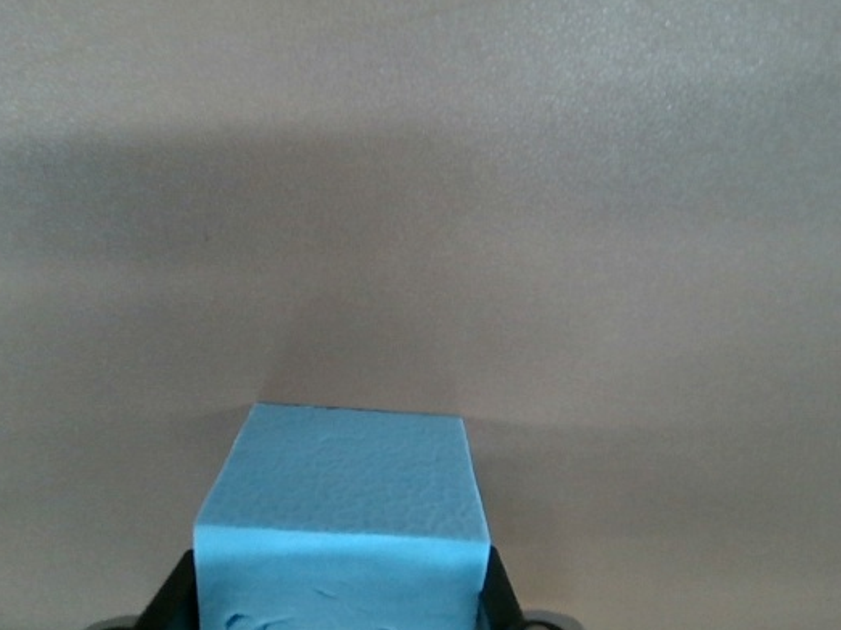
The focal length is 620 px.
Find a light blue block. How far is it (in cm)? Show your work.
Location: (343, 532)
Opposite edges: (196, 566), (484, 566)
Size in pixels = 484 − 196 = 288 px
True size ≈ 5.9 cm
Distance = focal length × true size / size in pixels = 620 × 5.9 / 288 = 12.7 cm
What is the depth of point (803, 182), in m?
0.154
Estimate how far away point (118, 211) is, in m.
0.159
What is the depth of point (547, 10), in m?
0.142
